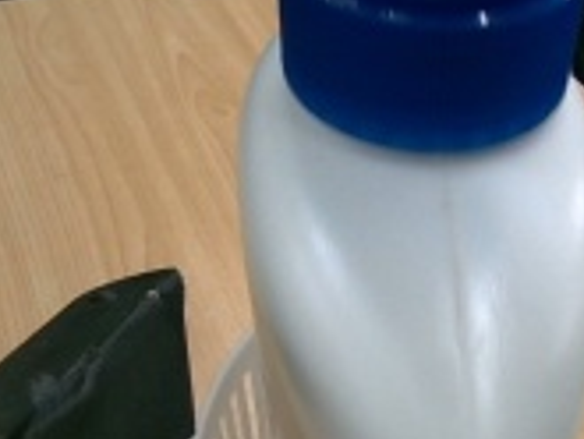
What is the depth value of the point at (164, 231), in mm?
Somewhere near 376mm.
Does the point at (582, 348) fall at a range of less than 200mm from the camera? Write 1 for yes and 0 for no.
1
Measured from the camera, is the point at (115, 200) farther than the bottle at (433, 331)? Write 1 for yes and 0 for no.
1
